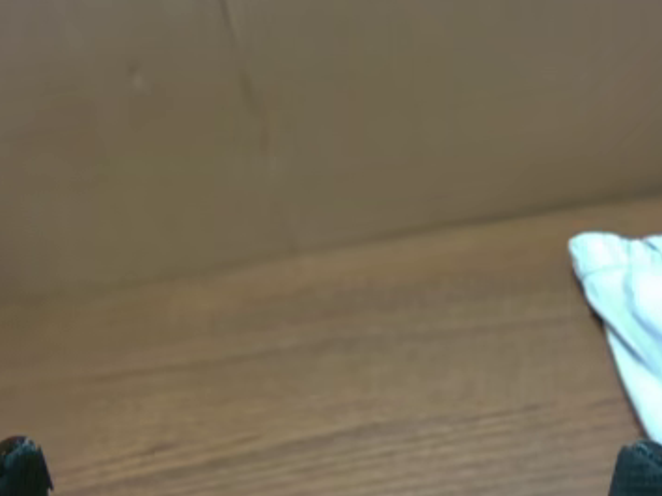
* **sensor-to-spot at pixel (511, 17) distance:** 0.521 m
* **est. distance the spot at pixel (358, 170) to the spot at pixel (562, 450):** 0.329 m
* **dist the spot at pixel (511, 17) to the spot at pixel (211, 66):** 0.269 m
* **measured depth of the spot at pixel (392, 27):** 0.529 m
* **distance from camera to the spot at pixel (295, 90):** 0.562 m
